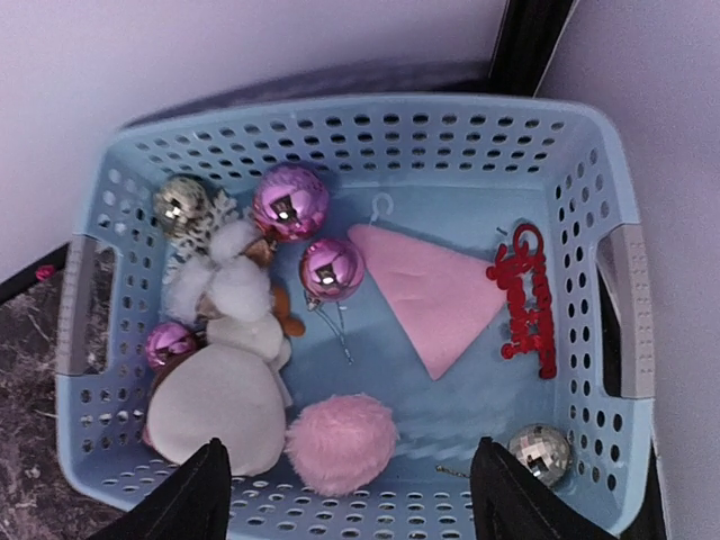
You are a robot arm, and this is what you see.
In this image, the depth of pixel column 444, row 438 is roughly 8.3 inches.
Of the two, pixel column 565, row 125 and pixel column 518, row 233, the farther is pixel column 518, row 233.
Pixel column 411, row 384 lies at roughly 8.6 inches from the camera.
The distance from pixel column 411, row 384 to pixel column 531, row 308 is 3.4 inches.
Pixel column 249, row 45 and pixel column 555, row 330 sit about 9.9 inches from each other.
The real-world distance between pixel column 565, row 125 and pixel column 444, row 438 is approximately 7.5 inches.
